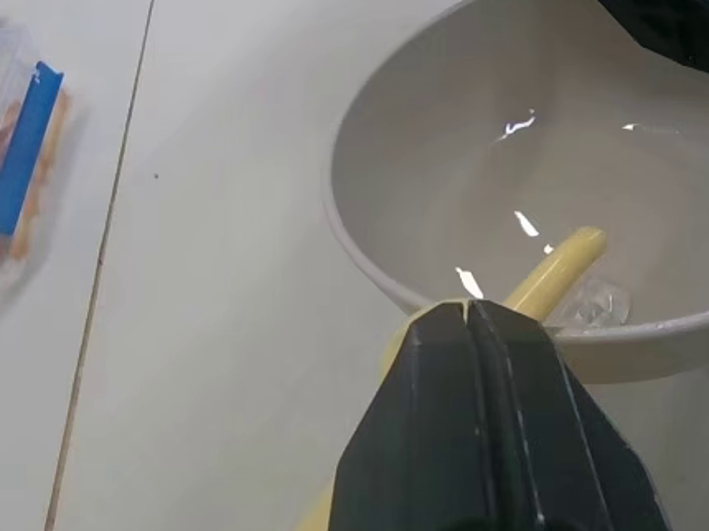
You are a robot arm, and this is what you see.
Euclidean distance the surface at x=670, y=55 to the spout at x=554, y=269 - 89 mm
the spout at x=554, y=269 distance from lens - 120 mm
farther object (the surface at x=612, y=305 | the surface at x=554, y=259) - the surface at x=612, y=305
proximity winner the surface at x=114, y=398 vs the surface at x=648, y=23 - the surface at x=648, y=23
